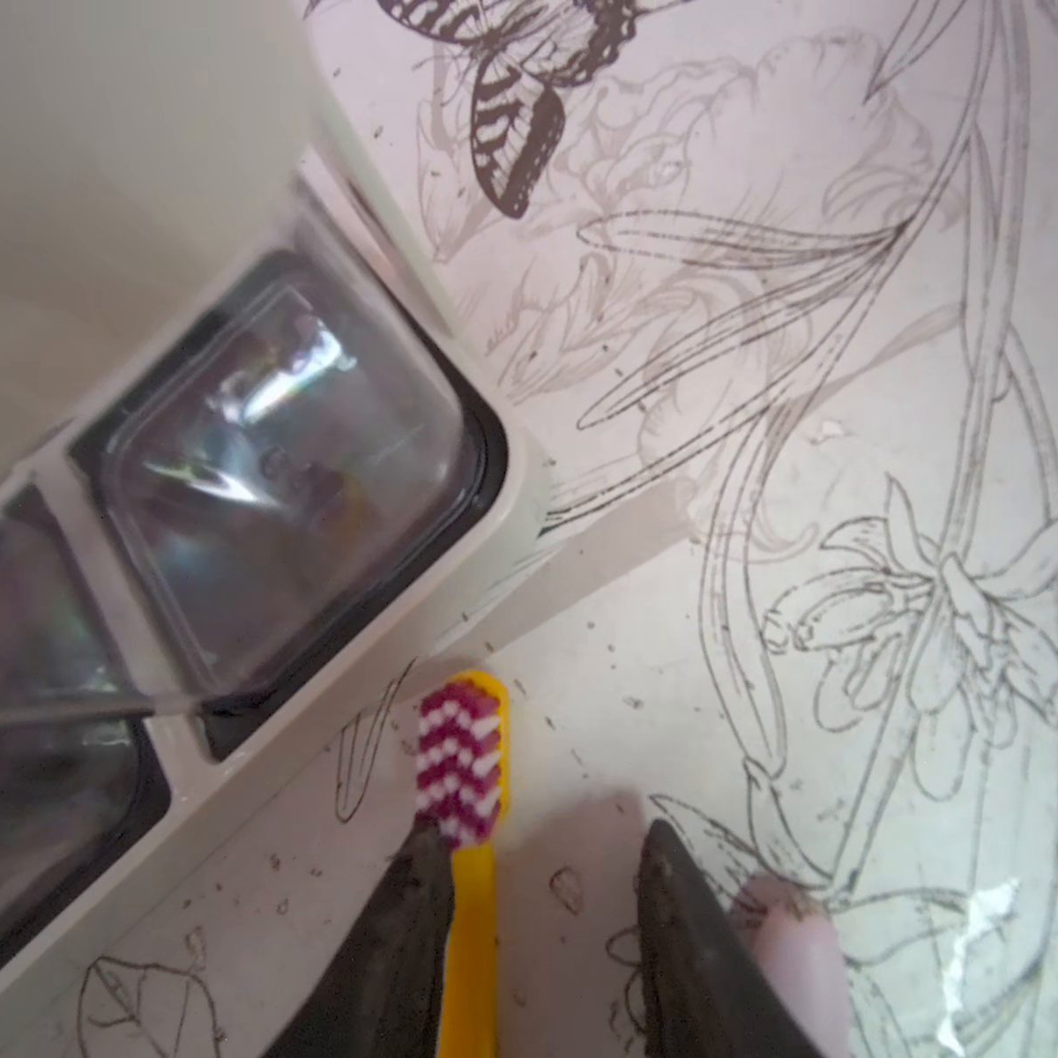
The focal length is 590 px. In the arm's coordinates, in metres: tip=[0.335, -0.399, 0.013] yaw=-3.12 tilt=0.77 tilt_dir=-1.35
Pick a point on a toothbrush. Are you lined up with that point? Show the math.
Toothbrush: pixel (465, 711)
Spot straight below the gripper: (554, 845)
Offset right in the image ≈ -0.015 m
Offset up in the image ≈ 0.021 m
Image right, in the arm's axes = (cos(yaw), sin(yaw)) = (cos(-3.12), sin(-3.12)) = (-1.000, -0.022)
Image up, in the arm's axes = (-sin(yaw), cos(yaw)) = (0.022, -1.000)
Move = offset right × image right + offset up × image up = -0.015 × (-1.000, -0.022) + 0.021 × (0.022, -1.000) = (0.015, -0.021) m
Goal = tip + move = (0.335, -0.399) + (0.015, -0.021) = (0.350, -0.420) m
Length of the move = √(0.015² + (-0.021)²) = 0.026 m
Lined up (within 0.02 m)? 0.026 ≥ 0.02, so no
